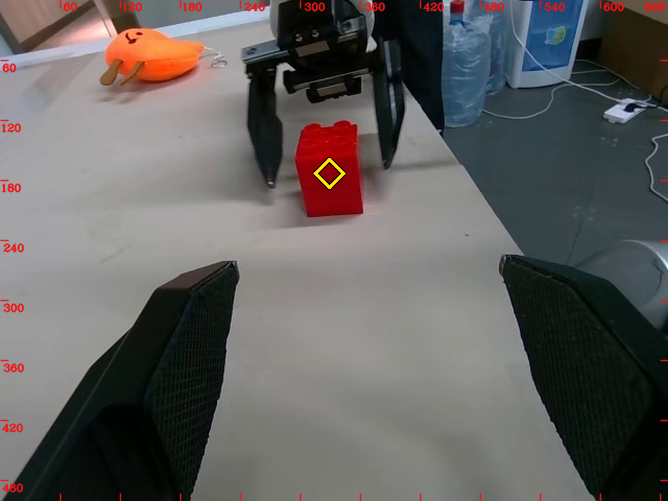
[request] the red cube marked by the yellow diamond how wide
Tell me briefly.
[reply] Around 0.033 meters, I'd say.
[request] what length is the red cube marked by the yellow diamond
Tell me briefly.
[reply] Roughly 0.049 meters.
